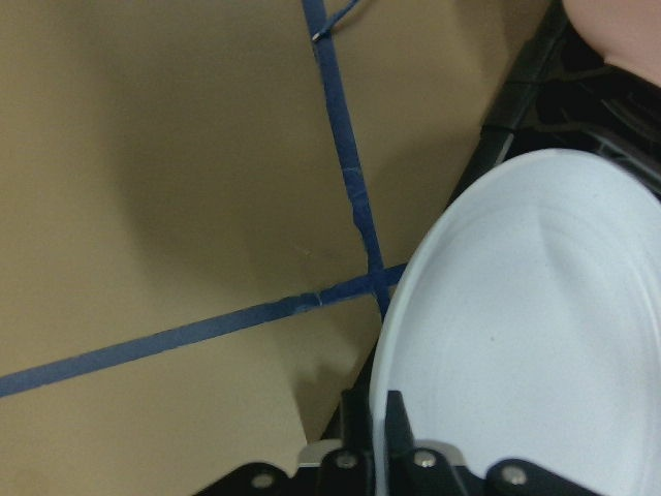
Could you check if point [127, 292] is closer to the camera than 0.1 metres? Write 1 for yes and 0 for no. 0
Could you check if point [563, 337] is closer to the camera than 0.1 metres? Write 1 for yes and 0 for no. 0
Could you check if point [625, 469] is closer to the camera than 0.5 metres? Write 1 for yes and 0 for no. 1
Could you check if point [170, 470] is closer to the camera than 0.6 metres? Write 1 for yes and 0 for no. 1
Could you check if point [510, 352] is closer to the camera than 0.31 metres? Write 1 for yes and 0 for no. 1
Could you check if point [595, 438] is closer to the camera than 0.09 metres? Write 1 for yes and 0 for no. 0
